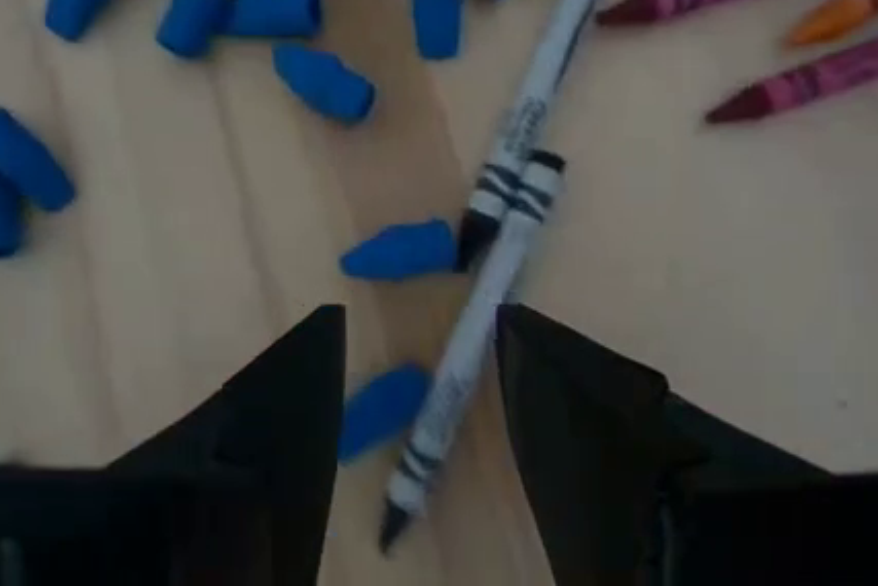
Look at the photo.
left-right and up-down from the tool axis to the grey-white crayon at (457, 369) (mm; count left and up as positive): -7, -23
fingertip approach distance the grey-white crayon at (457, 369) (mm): 27
